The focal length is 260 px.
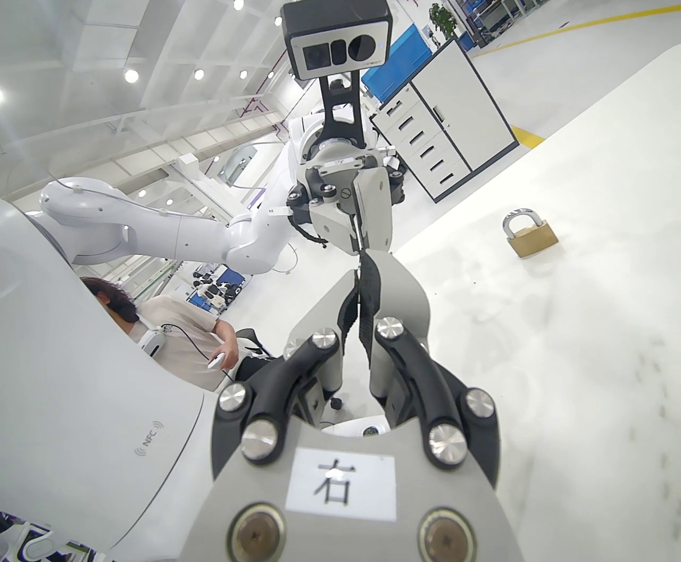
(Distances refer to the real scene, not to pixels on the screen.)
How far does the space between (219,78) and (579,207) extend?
19.642 ft

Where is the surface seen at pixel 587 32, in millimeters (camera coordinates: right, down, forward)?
(2408, -2336, 2219)

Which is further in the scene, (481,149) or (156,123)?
(156,123)

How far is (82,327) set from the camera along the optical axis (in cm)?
29.0

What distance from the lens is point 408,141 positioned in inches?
80.62

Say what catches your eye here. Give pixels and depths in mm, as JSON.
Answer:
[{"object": "grey drawer cabinet", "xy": [442, 132], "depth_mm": 1969}]

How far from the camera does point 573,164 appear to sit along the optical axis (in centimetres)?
33.7

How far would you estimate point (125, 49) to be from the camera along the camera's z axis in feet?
8.809

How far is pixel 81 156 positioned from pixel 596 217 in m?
5.149

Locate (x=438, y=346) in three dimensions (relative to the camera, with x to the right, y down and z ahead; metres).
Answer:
(0.117, 0.098, 0.315)

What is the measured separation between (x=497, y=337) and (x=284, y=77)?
6713 mm

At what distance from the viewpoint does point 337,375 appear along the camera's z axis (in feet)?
0.296

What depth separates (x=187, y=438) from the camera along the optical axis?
30.4 cm

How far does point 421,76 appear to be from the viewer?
1.770m

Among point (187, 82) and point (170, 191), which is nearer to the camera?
point (187, 82)

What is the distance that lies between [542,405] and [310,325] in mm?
213

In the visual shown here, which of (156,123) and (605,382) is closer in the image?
(605,382)

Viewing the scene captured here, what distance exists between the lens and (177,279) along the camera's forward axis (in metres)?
4.449
